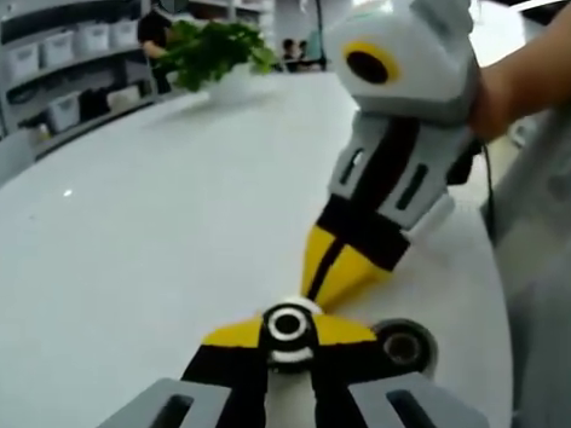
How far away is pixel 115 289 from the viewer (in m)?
0.168

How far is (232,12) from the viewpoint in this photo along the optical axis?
2.580m

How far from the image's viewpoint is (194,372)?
0.210 feet

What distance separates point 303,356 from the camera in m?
0.110

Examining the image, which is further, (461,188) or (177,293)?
(461,188)

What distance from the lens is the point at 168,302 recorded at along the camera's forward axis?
0.526ft

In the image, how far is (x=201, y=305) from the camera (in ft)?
0.524

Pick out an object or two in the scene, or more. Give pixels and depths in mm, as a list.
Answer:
- wheel [288,327]: 124 mm

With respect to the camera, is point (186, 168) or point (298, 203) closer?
point (298, 203)

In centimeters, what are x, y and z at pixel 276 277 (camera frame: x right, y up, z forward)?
(-0.6, -4.5, 17.8)

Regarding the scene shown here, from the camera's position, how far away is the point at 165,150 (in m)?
0.433

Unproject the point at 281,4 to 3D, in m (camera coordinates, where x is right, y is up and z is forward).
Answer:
(-0.071, 4.150, 3.848)

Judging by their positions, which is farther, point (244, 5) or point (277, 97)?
point (244, 5)

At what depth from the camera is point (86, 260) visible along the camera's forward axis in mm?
195

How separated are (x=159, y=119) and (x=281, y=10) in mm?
4914

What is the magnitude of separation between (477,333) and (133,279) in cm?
25.2

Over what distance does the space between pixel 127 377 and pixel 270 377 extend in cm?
8.8
